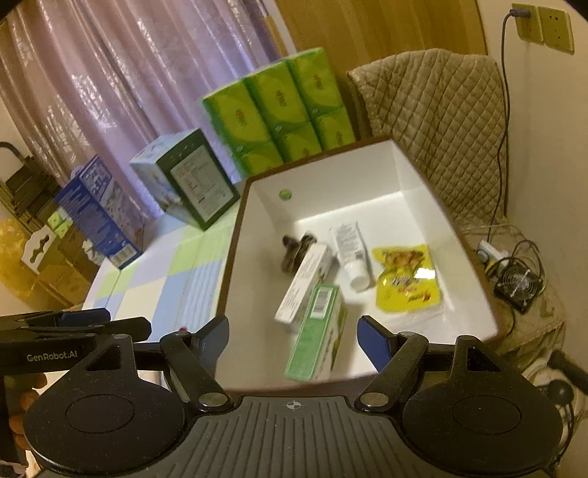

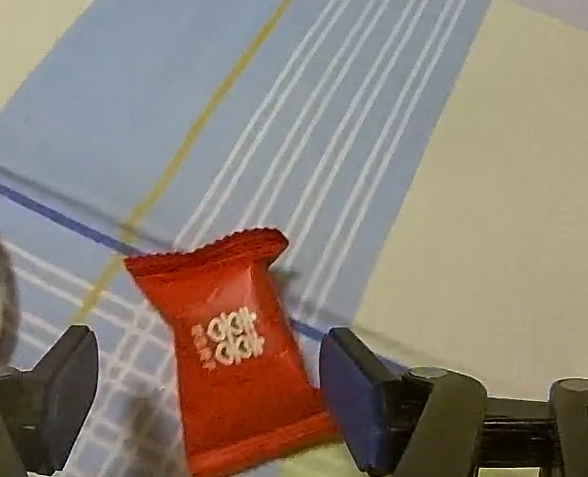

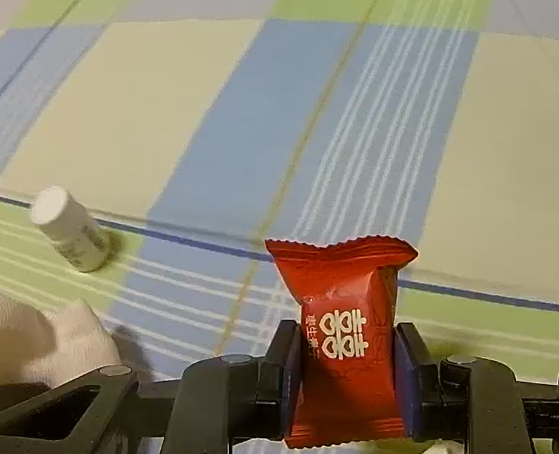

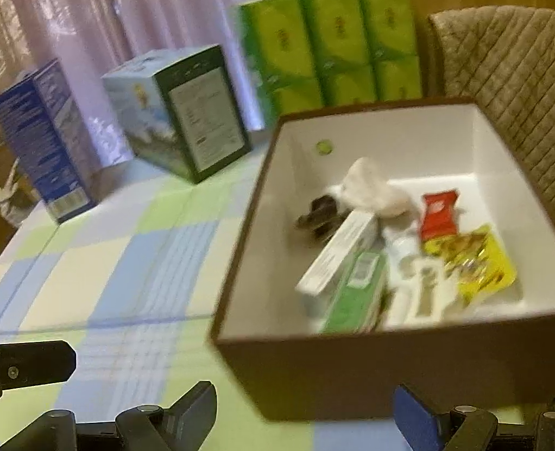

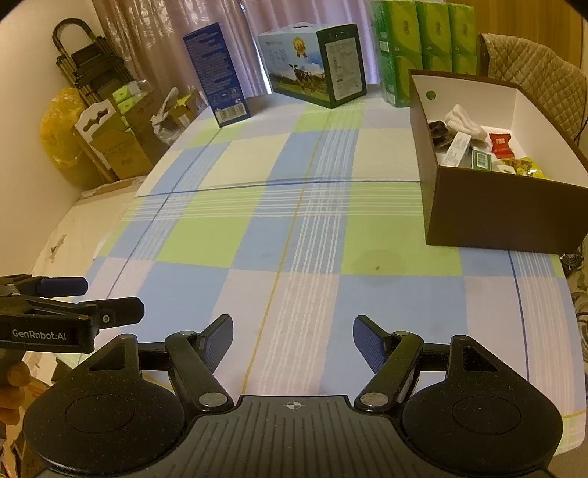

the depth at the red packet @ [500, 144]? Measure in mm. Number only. 364
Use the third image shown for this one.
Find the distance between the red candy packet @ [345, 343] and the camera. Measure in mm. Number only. 135
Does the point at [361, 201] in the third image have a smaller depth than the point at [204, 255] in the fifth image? yep
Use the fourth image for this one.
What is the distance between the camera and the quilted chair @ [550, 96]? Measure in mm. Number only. 601
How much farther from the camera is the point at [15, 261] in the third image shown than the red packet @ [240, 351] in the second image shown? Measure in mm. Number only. 136
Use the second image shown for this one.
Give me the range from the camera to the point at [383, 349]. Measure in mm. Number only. 209
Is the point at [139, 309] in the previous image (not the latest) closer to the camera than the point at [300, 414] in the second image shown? nope
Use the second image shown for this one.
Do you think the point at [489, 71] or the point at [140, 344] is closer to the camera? point at [140, 344]
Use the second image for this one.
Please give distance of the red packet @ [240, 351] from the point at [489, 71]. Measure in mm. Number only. 155
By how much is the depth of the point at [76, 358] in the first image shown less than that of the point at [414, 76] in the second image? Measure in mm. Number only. 134
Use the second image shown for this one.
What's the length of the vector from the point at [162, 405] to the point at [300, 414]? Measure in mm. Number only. 41
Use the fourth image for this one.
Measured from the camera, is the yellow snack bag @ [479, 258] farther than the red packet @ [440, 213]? nope
